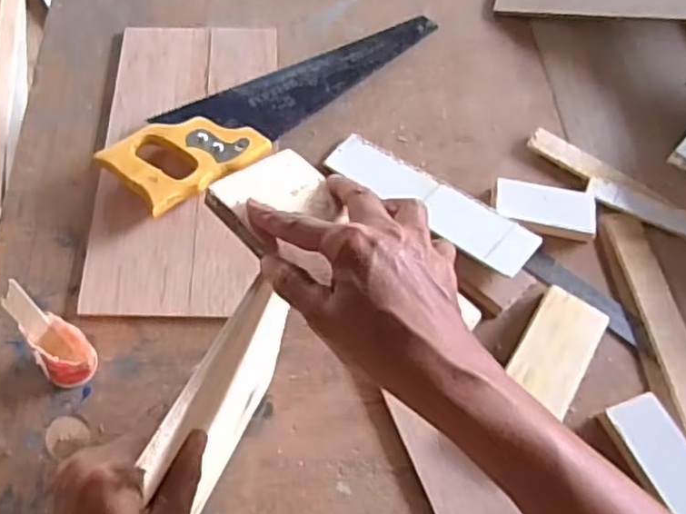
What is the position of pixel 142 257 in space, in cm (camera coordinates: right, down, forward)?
(-18.8, 0.1, 59.5)

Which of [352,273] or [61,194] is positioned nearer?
[352,273]

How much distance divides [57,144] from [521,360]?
0.48 meters

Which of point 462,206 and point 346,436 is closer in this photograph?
point 346,436

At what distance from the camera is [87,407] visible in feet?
1.75

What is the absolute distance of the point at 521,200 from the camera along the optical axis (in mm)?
667

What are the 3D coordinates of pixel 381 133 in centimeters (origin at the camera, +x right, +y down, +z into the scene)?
(3.8, -13.2, 70.5)

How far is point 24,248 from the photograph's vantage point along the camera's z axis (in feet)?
1.92

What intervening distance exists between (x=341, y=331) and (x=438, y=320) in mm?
44

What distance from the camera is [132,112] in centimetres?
67.1

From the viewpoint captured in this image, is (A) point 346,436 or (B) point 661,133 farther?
(B) point 661,133

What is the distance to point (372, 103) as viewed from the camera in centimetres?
71.7

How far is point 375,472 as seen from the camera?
549 mm

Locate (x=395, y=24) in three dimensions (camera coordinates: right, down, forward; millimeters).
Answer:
(61, -276, 776)

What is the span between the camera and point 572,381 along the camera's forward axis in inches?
23.23

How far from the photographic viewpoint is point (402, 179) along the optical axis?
2.159ft

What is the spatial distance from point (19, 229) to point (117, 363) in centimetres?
17.0

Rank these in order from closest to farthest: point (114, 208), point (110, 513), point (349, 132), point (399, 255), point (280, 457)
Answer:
point (110, 513) < point (399, 255) < point (280, 457) < point (114, 208) < point (349, 132)

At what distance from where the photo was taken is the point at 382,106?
2.357 ft

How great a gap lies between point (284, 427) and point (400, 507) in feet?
0.34

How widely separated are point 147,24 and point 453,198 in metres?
0.41

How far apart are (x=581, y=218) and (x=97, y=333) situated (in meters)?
0.46

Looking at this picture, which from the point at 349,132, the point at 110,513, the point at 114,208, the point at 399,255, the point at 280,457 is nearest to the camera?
the point at 110,513
